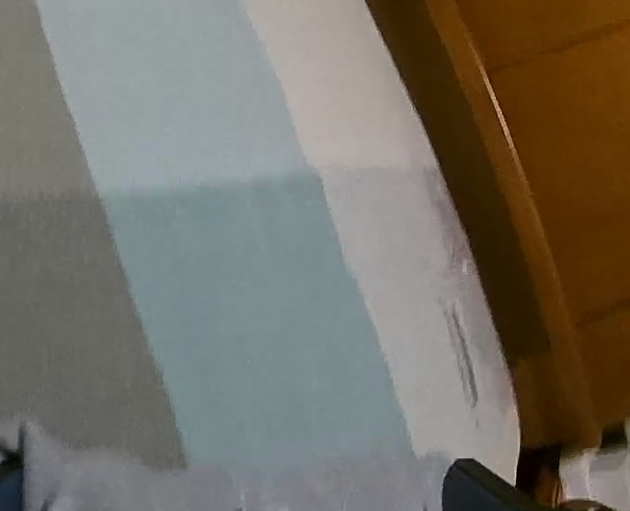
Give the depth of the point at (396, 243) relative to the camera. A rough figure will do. 17 inches.
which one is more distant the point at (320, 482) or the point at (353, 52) The point at (353, 52).
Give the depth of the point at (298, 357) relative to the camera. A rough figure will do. 11 inches.
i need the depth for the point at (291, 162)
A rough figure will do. 13 inches.
